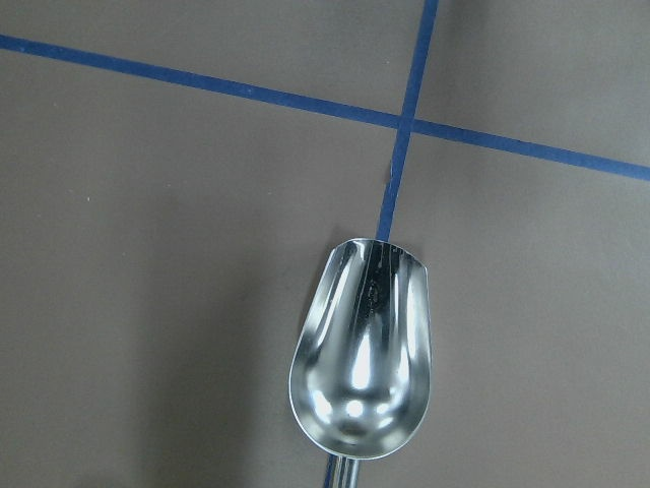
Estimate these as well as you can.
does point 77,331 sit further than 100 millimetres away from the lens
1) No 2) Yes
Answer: 2
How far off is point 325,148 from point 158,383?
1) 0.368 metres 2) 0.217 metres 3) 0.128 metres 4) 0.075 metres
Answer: 2
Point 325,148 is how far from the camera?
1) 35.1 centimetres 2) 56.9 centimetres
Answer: 1
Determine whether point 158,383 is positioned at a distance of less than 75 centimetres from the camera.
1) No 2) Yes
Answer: 2
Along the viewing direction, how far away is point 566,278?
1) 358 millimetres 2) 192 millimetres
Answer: 1
